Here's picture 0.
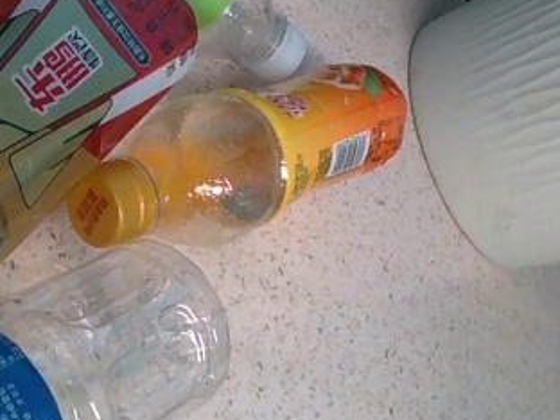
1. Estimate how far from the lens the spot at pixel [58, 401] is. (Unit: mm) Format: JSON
{"value_mm": 185}
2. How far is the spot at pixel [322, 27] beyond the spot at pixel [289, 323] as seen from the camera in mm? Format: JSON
{"value_mm": 100}
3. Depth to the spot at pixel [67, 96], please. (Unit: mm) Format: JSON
{"value_mm": 206}
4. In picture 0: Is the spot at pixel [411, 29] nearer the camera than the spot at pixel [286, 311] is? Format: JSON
{"value": false}
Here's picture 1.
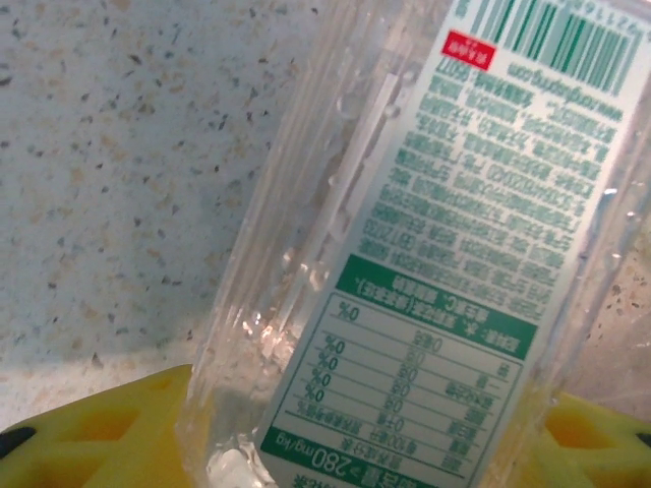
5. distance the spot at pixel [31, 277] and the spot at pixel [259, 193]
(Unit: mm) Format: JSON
{"value_mm": 62}
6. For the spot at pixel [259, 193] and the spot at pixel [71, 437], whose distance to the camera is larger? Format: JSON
{"value": "spot at pixel [259, 193]"}
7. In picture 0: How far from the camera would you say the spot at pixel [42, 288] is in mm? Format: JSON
{"value_mm": 216}
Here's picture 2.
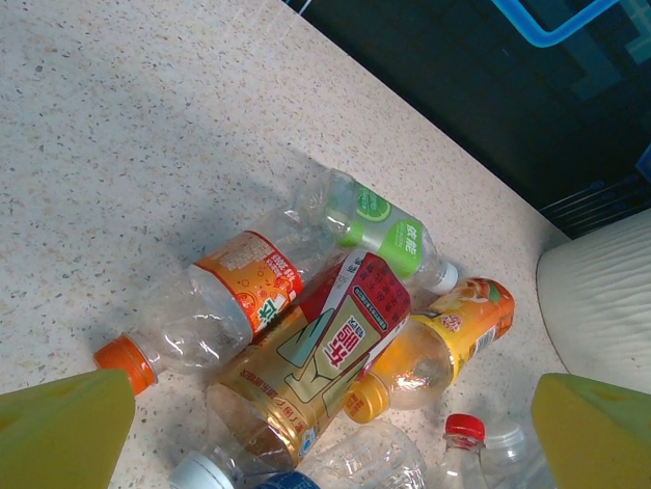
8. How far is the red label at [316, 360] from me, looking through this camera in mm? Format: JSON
{"value_mm": 223}
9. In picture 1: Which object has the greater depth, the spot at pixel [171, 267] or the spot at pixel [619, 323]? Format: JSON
{"value": "spot at pixel [619, 323]"}
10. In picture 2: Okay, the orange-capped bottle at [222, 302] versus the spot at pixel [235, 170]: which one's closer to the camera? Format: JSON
{"value": "orange-capped bottle at [222, 302]"}
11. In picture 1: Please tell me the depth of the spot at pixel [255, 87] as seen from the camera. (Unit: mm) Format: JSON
{"value_mm": 106}
